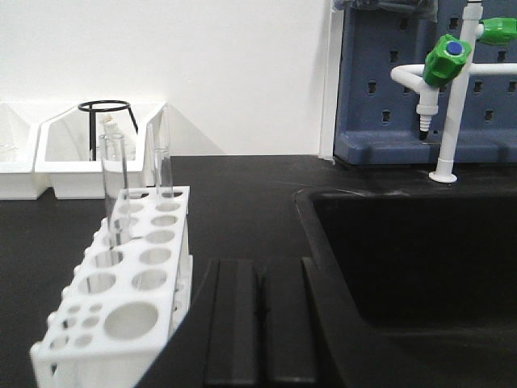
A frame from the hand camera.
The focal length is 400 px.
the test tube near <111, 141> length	8.5 centimetres
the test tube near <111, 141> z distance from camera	28.9 centimetres
